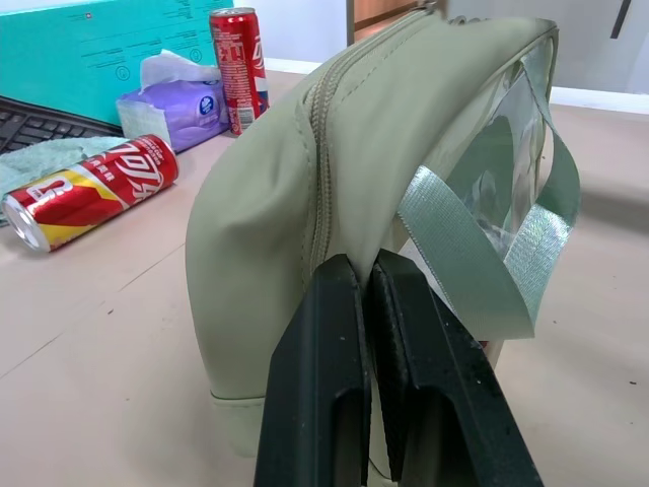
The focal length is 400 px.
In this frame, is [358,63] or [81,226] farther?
[81,226]

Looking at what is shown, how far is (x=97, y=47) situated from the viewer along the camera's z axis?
0.470m

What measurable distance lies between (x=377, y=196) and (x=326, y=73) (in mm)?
41

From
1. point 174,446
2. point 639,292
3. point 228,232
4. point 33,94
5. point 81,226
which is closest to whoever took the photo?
point 228,232

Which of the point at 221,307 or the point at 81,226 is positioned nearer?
the point at 221,307

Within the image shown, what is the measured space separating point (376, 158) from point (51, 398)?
0.763 feet

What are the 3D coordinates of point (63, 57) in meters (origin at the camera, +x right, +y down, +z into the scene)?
(-0.297, -0.214, 0.448)

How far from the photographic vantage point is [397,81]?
0.109 m

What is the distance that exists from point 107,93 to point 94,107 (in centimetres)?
2.4

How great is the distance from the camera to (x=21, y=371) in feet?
0.770

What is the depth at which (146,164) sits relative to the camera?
370 mm

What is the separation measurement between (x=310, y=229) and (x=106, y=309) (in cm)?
22.8

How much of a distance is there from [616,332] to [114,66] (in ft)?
1.881

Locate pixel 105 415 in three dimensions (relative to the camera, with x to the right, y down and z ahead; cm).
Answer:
(-11.6, 9.1, 21.0)

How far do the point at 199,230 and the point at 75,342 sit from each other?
0.203m

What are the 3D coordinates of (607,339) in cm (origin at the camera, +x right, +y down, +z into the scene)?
(16.6, 5.6, 23.1)

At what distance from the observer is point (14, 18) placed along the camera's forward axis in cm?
41.0

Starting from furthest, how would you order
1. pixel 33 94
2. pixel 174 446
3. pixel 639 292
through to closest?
1. pixel 33 94
2. pixel 639 292
3. pixel 174 446

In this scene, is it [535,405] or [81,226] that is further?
[81,226]

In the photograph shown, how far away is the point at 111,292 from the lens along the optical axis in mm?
288

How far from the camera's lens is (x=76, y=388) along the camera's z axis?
0.224 metres

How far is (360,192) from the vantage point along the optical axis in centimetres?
9.5

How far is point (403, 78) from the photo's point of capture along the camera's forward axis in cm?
11.0
